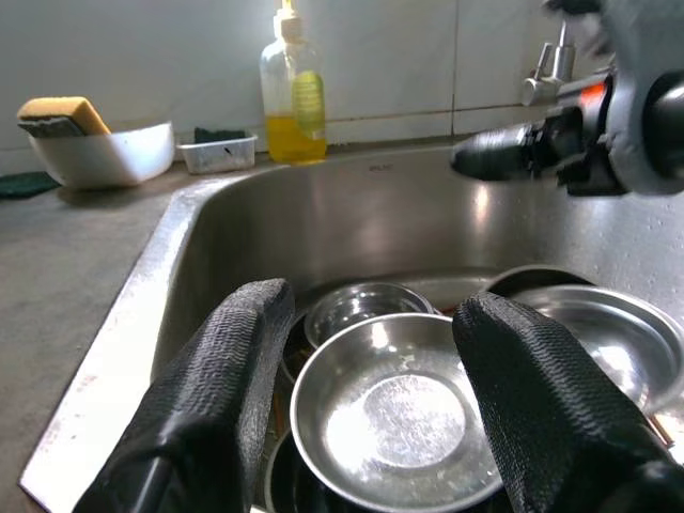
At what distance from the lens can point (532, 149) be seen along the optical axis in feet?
0.76

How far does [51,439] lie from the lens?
0.14 metres

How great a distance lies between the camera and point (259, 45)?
50.0 centimetres

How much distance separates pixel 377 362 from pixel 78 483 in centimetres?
26.8

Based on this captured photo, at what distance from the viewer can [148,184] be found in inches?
17.38

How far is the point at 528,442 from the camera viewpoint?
70 millimetres

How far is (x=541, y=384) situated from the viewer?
0.219 ft

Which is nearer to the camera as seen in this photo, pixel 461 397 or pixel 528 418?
pixel 528 418

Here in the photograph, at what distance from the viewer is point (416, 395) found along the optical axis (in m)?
0.35

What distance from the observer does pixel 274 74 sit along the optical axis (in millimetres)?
466

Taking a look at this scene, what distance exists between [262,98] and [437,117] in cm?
23.2

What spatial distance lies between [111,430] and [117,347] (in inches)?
2.03

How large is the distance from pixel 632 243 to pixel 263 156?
0.41 m

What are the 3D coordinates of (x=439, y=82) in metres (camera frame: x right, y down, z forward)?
(0.124, -0.226, 0.568)

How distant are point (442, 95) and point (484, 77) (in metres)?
0.06

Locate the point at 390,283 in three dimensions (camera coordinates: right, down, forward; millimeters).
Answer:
(56, 35, 536)

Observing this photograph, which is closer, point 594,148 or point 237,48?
point 594,148

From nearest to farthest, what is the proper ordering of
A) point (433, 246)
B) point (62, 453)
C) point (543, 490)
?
point (543, 490), point (62, 453), point (433, 246)

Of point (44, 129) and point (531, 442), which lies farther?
point (44, 129)

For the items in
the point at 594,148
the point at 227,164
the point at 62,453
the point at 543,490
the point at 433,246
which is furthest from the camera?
the point at 433,246

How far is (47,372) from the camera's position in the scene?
0.17 metres

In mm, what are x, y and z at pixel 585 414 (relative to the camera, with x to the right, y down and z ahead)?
(33, 22, 59)

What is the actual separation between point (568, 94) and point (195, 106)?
0.42m
